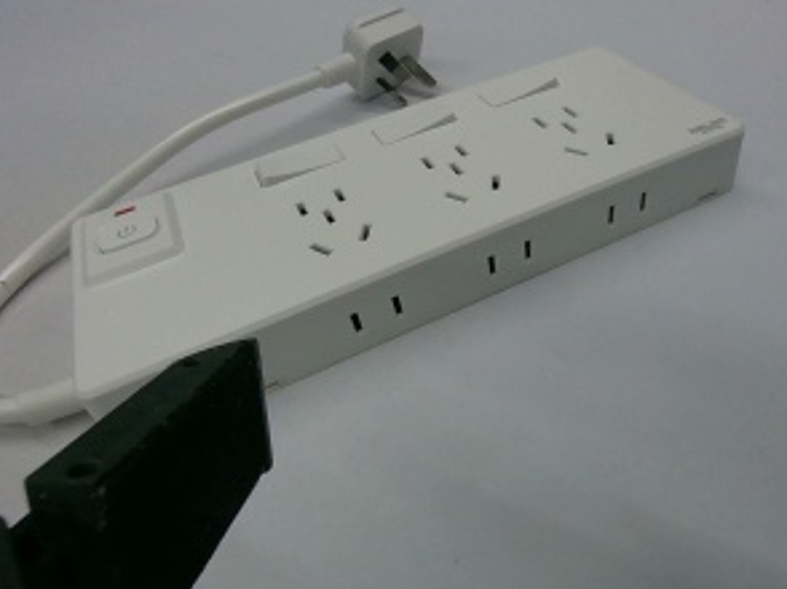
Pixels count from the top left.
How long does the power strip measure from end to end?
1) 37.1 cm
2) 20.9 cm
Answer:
2) 20.9 cm
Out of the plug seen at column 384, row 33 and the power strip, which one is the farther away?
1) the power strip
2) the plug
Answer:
2) the plug
